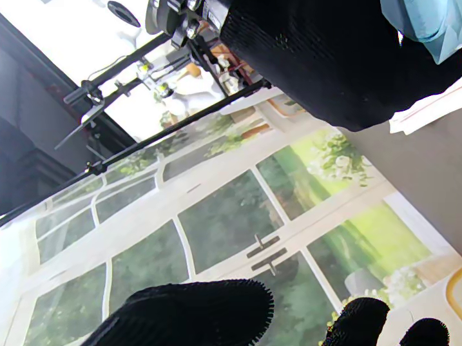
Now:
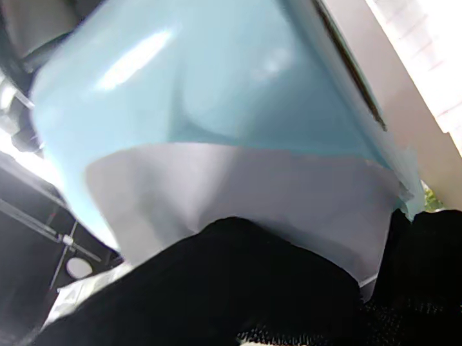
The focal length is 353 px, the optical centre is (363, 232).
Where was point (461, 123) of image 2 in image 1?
hidden
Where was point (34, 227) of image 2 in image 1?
out of view
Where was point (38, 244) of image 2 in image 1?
out of view
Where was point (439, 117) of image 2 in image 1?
hidden
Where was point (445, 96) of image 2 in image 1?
hidden
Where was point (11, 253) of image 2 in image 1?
out of view
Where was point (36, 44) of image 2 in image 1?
out of view
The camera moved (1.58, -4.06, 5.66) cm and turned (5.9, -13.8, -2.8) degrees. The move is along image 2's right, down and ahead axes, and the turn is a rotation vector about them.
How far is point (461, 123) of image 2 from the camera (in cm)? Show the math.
In image 1: hidden, so can't triangulate
Depth by eye ≈ 29.3 cm
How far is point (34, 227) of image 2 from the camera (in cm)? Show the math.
In image 1: out of view, so can't triangulate
Depth by eye ≈ 243.2 cm
